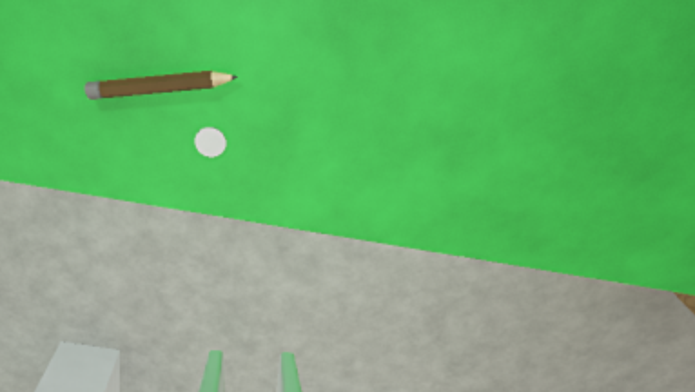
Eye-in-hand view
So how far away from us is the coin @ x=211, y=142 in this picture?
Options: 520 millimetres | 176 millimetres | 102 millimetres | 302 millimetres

302 millimetres

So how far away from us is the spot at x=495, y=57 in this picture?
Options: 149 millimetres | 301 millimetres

301 millimetres

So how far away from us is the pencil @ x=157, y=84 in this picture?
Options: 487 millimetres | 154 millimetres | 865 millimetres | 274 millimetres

274 millimetres

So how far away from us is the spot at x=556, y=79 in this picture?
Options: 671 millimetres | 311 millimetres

311 millimetres

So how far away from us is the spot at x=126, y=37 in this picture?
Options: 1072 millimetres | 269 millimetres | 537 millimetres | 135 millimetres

269 millimetres

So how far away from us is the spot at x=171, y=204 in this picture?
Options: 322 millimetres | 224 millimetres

322 millimetres

